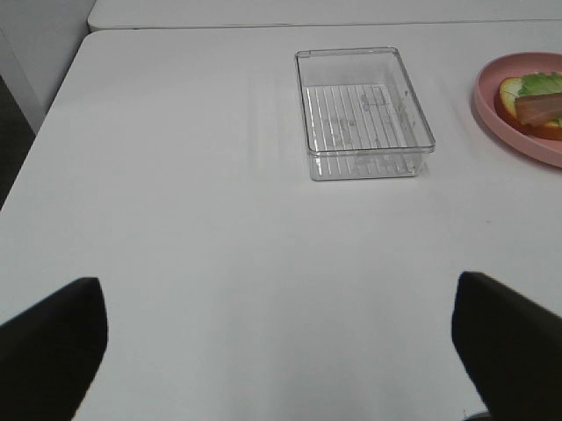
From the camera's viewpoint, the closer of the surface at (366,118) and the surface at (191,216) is the surface at (191,216).
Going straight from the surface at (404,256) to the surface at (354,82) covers 280 mm.
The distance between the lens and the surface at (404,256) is 417 mm.
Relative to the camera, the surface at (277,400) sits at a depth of 330 mm.
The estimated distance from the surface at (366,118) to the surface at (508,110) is 167 mm.
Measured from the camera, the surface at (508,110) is 525 mm away.
